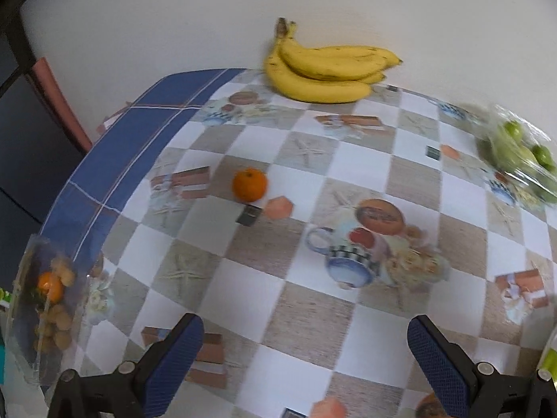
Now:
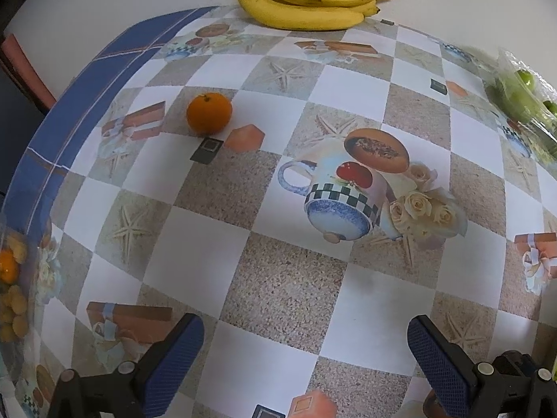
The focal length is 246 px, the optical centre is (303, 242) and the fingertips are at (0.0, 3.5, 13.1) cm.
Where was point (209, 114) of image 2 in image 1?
[251, 188]
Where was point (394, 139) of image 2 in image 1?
[393, 207]
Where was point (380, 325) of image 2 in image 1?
[380, 348]
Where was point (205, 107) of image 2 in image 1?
[248, 182]
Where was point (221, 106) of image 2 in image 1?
[260, 181]
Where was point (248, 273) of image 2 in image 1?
[283, 310]
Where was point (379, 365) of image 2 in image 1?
[379, 379]
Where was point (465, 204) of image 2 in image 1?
[450, 255]
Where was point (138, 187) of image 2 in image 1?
[191, 239]
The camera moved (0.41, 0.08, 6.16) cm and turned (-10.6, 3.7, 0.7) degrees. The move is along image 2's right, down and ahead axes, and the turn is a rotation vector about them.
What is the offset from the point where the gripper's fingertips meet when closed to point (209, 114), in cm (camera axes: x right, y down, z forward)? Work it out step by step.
In image 1: (251, 188)
Lens distortion: too large to triangulate
Depth ~ 16.0 cm
Right of the camera ~ -7.2 cm
Down from the camera ~ -9.8 cm
From the fingertips = (right, down, depth) - fingertips = (-7.2, -9.8, 16.0) - (0.0, 3.5, 13.1) = (-7.2, -13.3, 2.9) cm
Would closing now pinch that exact spot? no
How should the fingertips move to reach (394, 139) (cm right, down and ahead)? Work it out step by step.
In image 1: (393, 207)
Lens distortion: too large to triangulate
Depth ~ 18.0 cm
Right of the camera ~ 7.5 cm
Down from the camera ~ -8.5 cm
From the fingertips = (right, down, depth) - fingertips = (7.5, -8.5, 18.0) - (0.0, 3.5, 13.1) = (7.5, -12.0, 4.9) cm
Would closing now pinch that exact spot? no
